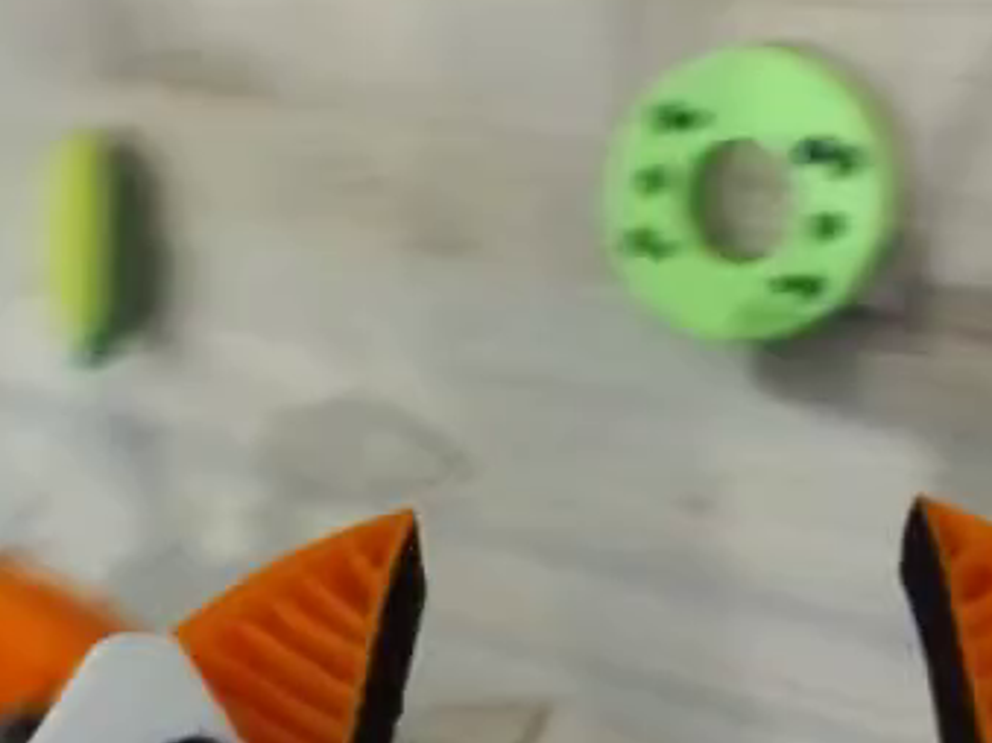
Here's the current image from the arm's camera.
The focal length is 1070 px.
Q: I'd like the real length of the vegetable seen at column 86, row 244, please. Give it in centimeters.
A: 9.0
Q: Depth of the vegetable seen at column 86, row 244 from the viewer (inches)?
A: 16.6
